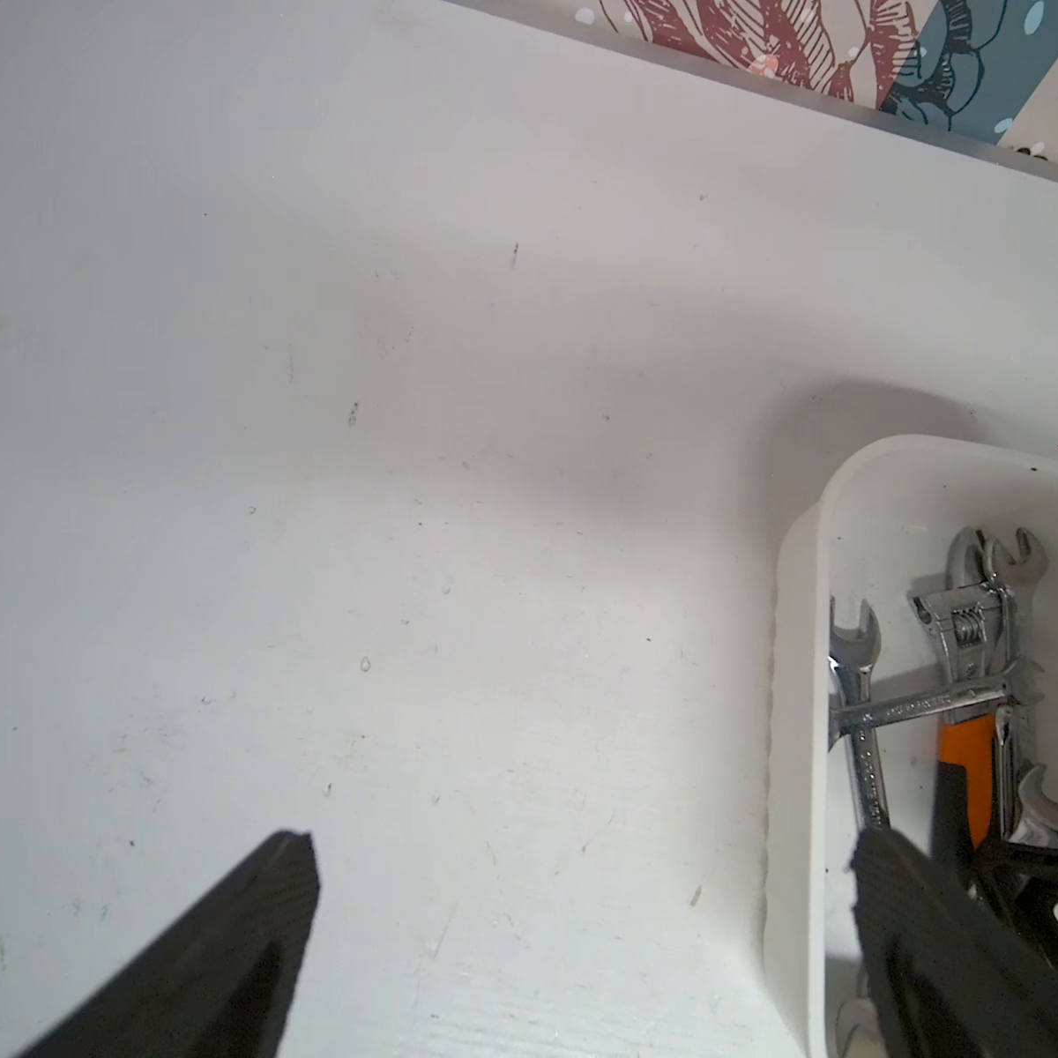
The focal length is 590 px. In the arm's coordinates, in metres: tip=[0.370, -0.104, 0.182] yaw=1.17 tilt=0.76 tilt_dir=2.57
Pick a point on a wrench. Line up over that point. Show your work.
Wrench: pixel (853, 648)
Where the gripper would land: (527, 756)
Offset right in the image ~ 0.157 m
Offset up in the image ~ 0.044 m
Image right, in the arm's axes = (cos(yaw), sin(yaw)) = (cos(1.17), sin(1.17)) = (0.390, 0.921)
Image up, in the arm's axes = (-sin(yaw), cos(yaw)) = (-0.921, 0.390)
Move = offset right * image right + offset up * image up = 0.157 * (0.390, 0.921) + 0.044 * (-0.921, 0.390) = (0.021, 0.162) m
Target = tip + move = (0.370, -0.104) + (0.021, 0.162) = (0.391, 0.058) m
Length of the move = sqrt(0.021**2 + 0.162**2) = 0.163 m
Lined up before moving (within 0.02 m)? 0.163 >= 0.02, so no
